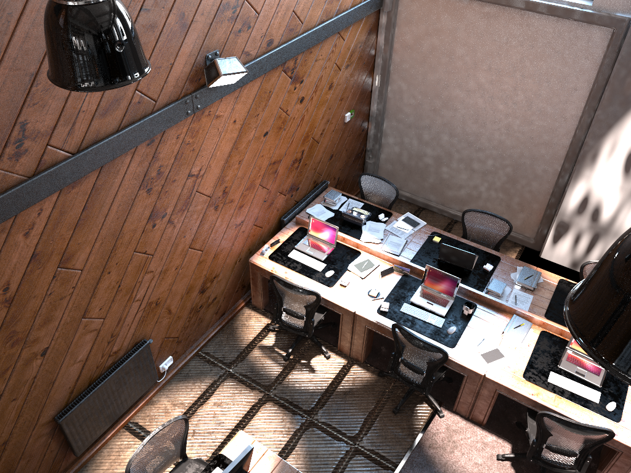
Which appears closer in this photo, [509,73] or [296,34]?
[296,34]

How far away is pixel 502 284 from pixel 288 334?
2421 mm

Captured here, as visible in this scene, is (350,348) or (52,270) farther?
(350,348)

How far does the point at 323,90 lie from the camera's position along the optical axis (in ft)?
20.9

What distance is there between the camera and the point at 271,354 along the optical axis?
6037mm

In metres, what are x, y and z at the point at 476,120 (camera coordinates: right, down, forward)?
(2.06, -1.49, 6.99)

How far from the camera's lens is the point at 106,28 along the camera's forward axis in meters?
2.26

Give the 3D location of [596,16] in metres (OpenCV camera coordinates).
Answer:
(2.87, -2.25, 5.59)

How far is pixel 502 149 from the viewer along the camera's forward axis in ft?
23.0

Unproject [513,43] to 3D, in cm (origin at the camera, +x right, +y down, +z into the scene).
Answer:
(226, -221, 624)

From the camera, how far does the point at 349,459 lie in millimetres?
5139

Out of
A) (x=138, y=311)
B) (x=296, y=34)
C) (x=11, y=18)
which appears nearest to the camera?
(x=11, y=18)

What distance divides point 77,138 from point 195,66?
1.18m

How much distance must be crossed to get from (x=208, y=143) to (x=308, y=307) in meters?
1.88

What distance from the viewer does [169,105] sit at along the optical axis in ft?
14.0

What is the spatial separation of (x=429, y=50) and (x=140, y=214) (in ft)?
14.0

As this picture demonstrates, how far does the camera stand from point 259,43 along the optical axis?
16.4 feet

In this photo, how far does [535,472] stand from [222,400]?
3.07 metres

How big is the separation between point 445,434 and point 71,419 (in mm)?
3431

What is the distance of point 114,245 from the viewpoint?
4.39 m

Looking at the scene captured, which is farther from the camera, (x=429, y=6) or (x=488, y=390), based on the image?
(x=429, y=6)

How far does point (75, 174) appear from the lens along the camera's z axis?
3.73 metres

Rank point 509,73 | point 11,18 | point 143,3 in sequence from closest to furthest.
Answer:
point 11,18 < point 143,3 < point 509,73
